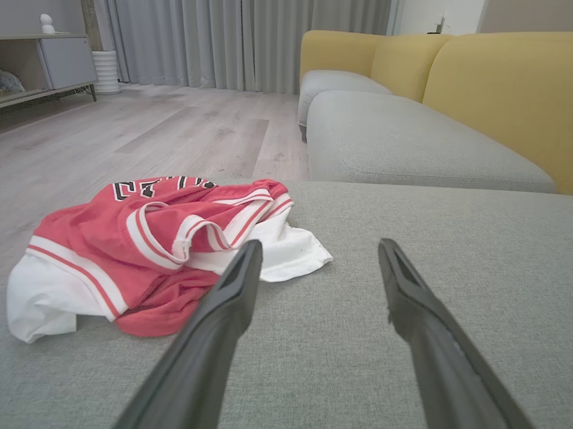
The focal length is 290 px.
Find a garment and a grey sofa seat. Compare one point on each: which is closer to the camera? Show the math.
Garment: at (130, 252), depth ≈ 21.7 cm
Grey sofa seat: at (382, 140), depth ≈ 73.5 cm
Compare the depths: 21.7 < 73.5
Answer: garment
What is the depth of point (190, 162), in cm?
144.5
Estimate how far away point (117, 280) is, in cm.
21.8
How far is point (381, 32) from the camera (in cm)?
326.9
